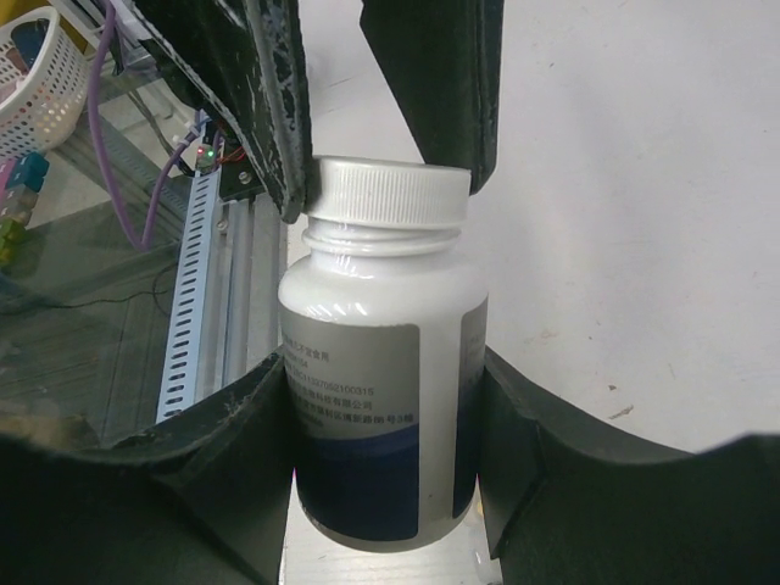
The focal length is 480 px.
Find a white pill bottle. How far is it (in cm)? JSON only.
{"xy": [385, 305], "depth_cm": 9.6}
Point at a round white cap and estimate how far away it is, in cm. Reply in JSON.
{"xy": [363, 191], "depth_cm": 9.3}
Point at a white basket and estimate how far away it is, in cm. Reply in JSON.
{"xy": [39, 116], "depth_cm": 63.6}
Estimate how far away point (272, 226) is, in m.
0.465
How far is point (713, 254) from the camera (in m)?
0.314
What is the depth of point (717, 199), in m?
0.330
